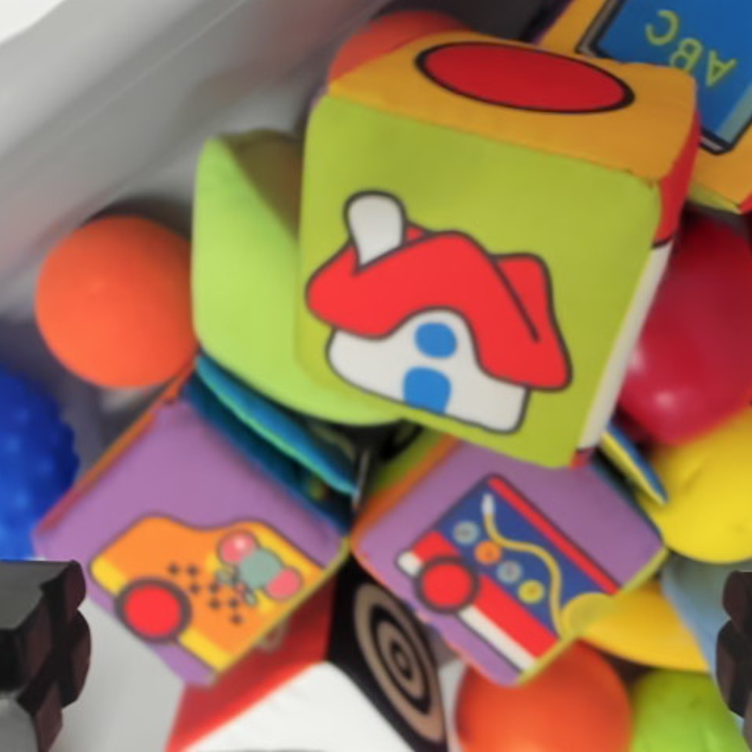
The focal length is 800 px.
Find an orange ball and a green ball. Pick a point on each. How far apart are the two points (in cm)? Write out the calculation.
Orange ball: pixel (112, 305), depth ≈ 25.9 cm
Green ball: pixel (681, 713), depth ≈ 32.9 cm
Offset across the image ≈ 26.1 cm
Depth offset = 32.9 − 25.9 = 7.0 cm
Total distance = √(offset across the image² + depth offset²) = √(26.1² + 7.0²) = 27.0 cm
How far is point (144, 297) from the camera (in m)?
0.262
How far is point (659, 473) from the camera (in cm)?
29.1
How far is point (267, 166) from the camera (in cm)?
24.1
